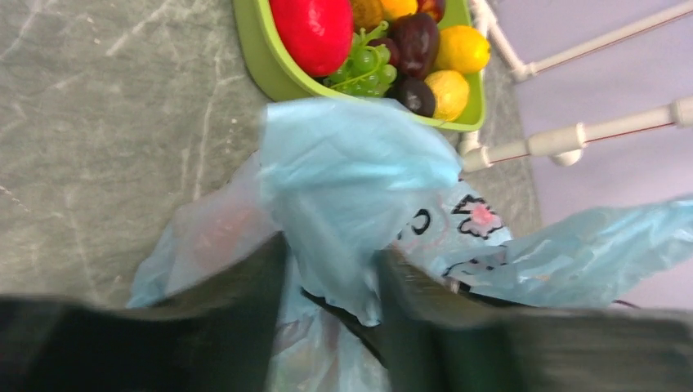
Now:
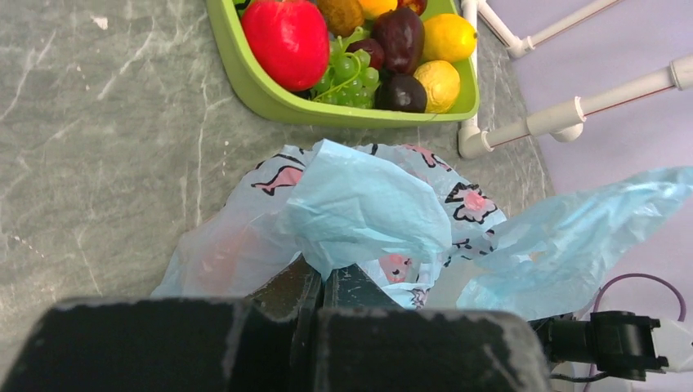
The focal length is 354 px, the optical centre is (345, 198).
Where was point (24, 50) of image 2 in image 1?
out of view
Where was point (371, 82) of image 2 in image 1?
[387, 79]
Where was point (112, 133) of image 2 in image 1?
[117, 92]
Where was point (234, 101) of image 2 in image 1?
[246, 80]
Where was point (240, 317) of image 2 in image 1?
on the gripper
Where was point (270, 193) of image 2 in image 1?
hidden
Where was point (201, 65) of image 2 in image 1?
[217, 38]
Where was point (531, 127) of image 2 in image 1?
[533, 147]
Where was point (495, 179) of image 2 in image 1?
[488, 196]
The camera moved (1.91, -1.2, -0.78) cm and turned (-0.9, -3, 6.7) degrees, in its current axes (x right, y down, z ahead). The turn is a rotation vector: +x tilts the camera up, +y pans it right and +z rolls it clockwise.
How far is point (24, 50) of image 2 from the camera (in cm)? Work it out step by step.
In image 1: out of view, so can't triangulate
Estimated depth ≈ 25.1 cm
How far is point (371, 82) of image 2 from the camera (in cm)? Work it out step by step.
In image 1: (387, 79)
Lens distortion: small
Without the rotation = (387, 79) rotated by (0.9, 3, -6.7) degrees = (391, 67)
Parallax in x = 391 − 371 = 20 px
Pixels from centre = 391 − 345 = 46 px
Depth = (focal length × move right − pixels from centre × move ahead) / parallax = (354 × 1.91 − 46 × (-0.78)) / 20 = (676.14 − (-35.88)) / 20 = 712.02 / 20 = 35.6 cm
